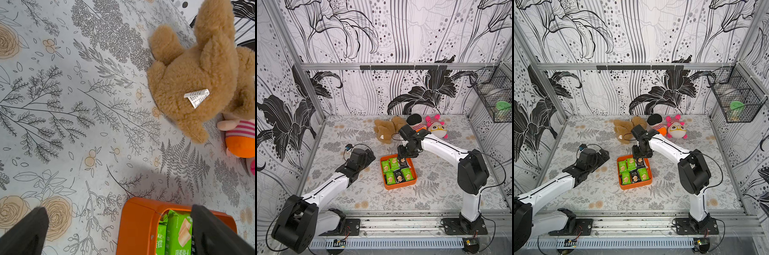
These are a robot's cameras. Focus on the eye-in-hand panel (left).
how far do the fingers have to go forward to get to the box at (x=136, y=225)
50 mm

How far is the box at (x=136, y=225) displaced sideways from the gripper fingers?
23 mm to the right

